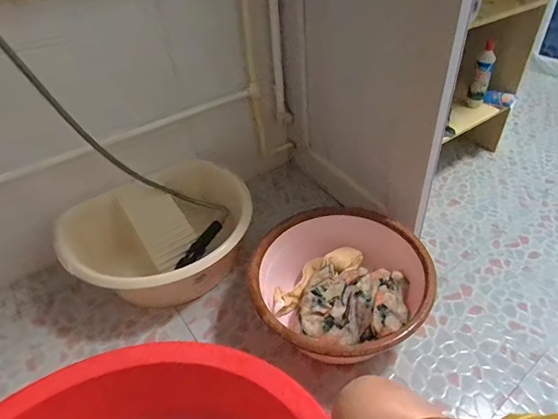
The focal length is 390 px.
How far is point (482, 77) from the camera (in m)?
1.284
